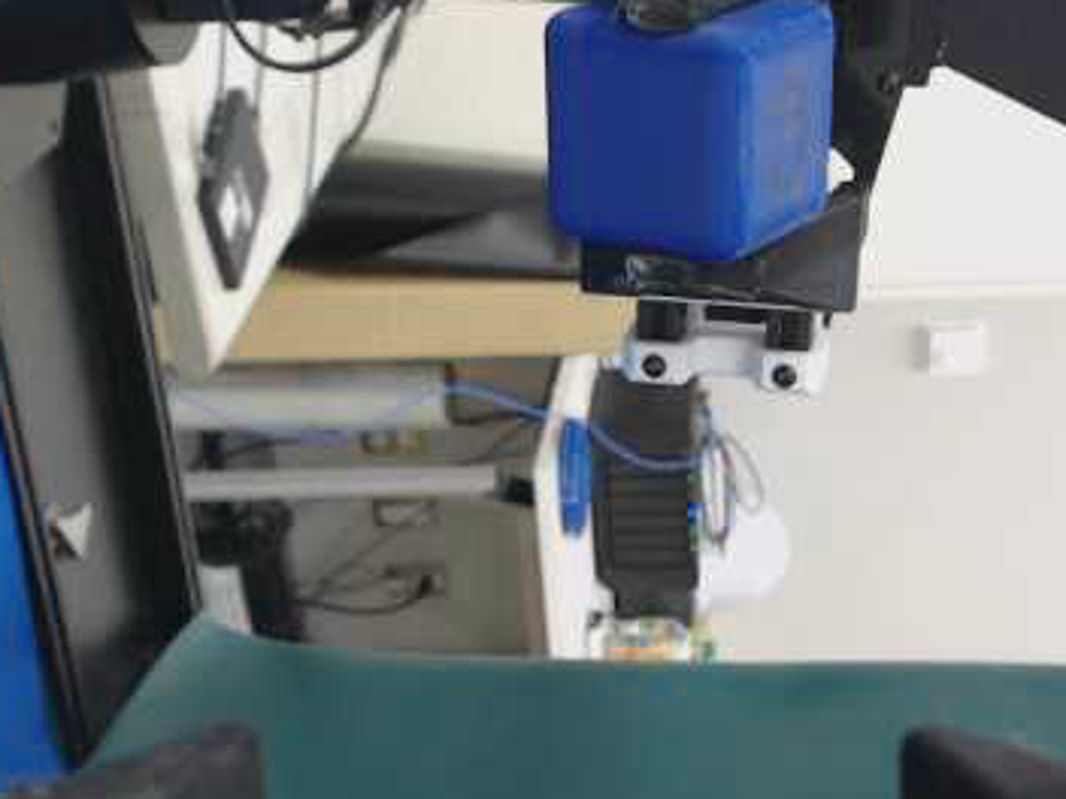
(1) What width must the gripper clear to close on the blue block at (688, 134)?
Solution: ~3.8 cm.
